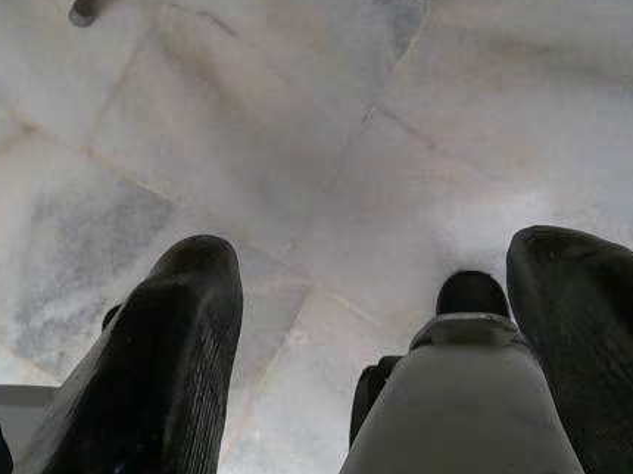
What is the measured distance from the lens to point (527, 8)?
588 mm

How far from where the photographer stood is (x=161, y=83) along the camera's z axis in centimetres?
67.6

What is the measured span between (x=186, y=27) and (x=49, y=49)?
18.5cm

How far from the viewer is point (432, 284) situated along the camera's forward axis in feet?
2.000

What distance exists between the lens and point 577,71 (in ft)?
1.903

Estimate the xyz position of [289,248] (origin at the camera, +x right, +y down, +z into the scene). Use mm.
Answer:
(-30, 12, 641)

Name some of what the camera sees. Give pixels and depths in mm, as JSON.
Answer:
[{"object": "tiled floor", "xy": [284, 112], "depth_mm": 642}]

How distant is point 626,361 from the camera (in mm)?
67

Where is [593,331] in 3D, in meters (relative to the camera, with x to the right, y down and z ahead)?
(0.035, 0.012, 0.074)

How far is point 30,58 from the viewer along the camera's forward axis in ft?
2.356

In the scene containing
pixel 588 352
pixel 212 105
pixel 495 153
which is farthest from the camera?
pixel 212 105

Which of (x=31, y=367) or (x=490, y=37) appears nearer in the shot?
(x=490, y=37)

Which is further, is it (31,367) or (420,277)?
(31,367)

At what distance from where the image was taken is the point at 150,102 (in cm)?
67.9

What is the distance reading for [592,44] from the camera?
0.577 meters

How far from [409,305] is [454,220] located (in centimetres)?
9.9

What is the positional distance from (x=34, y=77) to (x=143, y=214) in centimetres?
23.0

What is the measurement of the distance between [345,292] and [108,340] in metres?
0.564
